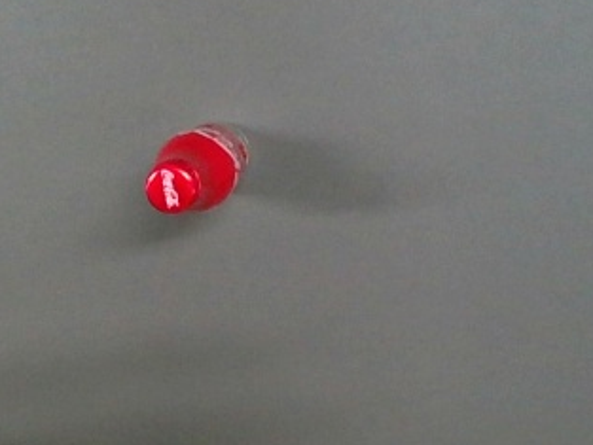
(1) How far does the spot at [427, 284] lie from the point of view of this shot?
Solution: Its depth is about 59.6 centimeters.
(2) Quick one: depth of the red bottle located at [196, 171]?
Solution: About 40.7 centimeters from the camera.
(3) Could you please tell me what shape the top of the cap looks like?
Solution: It's round.
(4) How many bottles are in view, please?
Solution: Just one bottle.
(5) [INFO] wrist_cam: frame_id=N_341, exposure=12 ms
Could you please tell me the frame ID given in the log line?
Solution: It's N_341.
(6) i need the depth for the spot at [300, 231]
Solution: It's 58.9 centimeters away.
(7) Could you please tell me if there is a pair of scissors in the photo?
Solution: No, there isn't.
